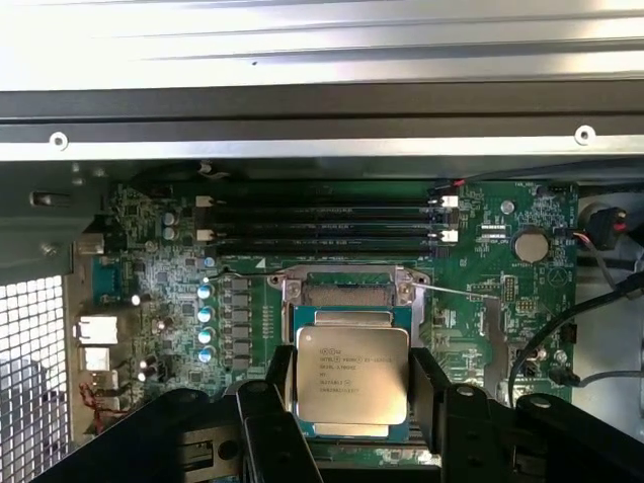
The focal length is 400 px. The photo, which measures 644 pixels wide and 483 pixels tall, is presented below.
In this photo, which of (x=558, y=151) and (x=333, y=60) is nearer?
(x=558, y=151)

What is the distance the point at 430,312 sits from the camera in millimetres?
257

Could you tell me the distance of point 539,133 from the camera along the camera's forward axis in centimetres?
10.1

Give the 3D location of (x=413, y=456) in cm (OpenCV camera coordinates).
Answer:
(6.1, 14.2, 26.1)

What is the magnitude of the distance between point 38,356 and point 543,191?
0.360m

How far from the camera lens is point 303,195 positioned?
25.6cm

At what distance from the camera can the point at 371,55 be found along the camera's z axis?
0.271m

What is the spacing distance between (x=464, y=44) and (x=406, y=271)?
159 millimetres

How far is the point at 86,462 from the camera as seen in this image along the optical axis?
0.075 metres

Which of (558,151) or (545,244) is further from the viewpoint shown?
(545,244)

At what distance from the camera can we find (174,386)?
0.268 metres

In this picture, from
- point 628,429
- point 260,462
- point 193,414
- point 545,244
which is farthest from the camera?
point 628,429

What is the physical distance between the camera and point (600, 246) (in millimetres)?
218

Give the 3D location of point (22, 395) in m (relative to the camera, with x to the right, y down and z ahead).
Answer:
(-0.217, 0.112, 0.285)

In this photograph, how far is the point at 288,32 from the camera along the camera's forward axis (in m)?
0.273

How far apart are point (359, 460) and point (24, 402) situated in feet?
0.802

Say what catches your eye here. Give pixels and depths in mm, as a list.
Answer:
- socket (347, 292): 254 mm
- cpu (351, 375): 140 mm

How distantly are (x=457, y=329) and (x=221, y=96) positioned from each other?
0.698 feet
